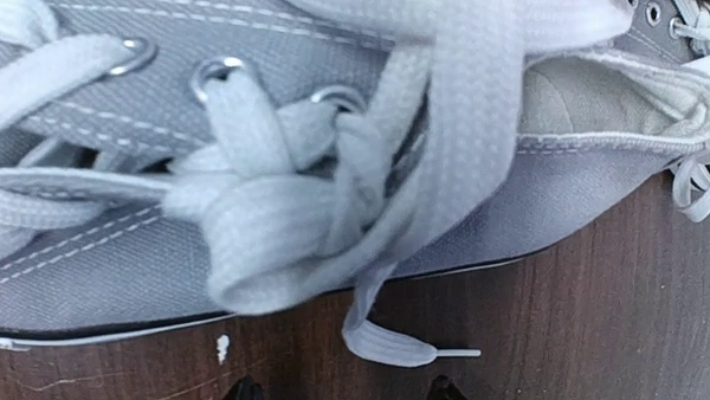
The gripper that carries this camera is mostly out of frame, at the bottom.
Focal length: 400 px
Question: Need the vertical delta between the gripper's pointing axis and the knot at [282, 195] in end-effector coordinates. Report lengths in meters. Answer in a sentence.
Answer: In the eye-in-hand camera, the up/down gap between the gripper's aim and the knot at [282, 195] is 0.067 m up.

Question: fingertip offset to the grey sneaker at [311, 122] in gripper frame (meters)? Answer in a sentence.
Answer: The TCP reaches the grey sneaker at [311, 122] after a tool-frame translation of 0.005 m left, 0.074 m up and 0.014 m back.

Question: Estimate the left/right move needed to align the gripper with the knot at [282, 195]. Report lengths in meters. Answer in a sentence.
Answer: The side offset from the fingertips to the knot at [282, 195] works out to 0.008 m left.

